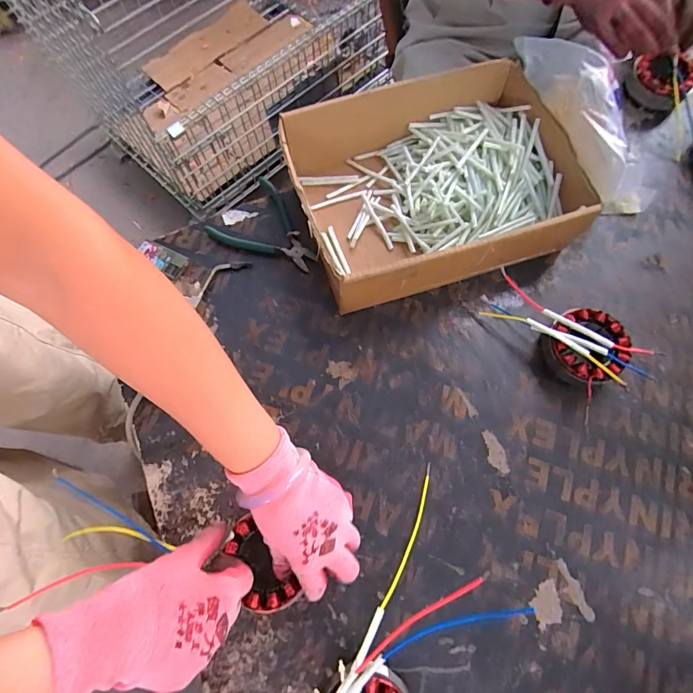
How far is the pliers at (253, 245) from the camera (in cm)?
52.9
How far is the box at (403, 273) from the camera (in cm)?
50.2
